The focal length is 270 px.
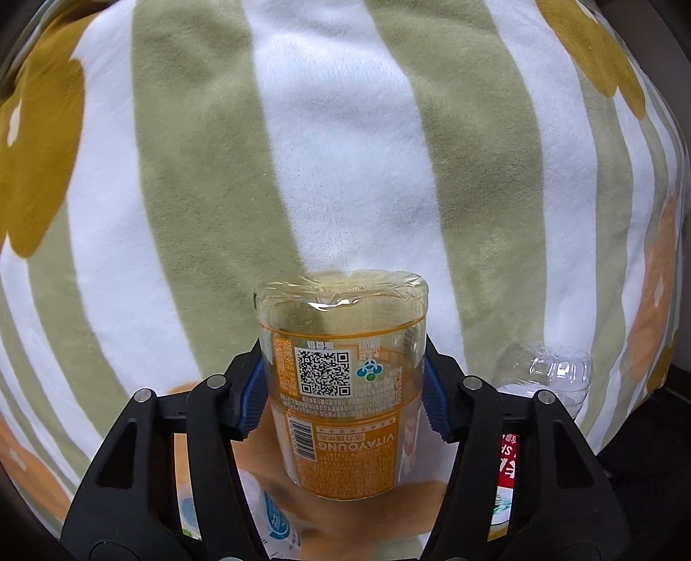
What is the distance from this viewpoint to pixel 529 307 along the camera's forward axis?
12.4cm

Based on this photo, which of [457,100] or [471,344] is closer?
[457,100]

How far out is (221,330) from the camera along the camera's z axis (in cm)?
10.2

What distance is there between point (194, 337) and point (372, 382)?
0.081 m

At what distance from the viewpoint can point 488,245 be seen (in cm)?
11.3

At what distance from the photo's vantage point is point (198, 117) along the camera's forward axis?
0.090 m

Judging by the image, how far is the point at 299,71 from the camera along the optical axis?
0.297 feet

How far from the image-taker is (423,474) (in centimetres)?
12.2

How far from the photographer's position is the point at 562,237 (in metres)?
0.118

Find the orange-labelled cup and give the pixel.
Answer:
[341, 371]

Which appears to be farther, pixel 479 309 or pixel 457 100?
pixel 479 309

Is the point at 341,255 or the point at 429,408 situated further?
the point at 341,255

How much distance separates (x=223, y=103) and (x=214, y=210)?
0.159ft

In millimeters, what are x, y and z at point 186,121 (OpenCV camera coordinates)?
(-73, -67, 90)

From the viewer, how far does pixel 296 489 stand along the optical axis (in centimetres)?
11.1

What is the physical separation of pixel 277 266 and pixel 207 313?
37 mm

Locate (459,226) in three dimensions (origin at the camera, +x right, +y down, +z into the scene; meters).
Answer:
(0.050, -0.019, 0.110)

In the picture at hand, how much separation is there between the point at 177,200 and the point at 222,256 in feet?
0.113
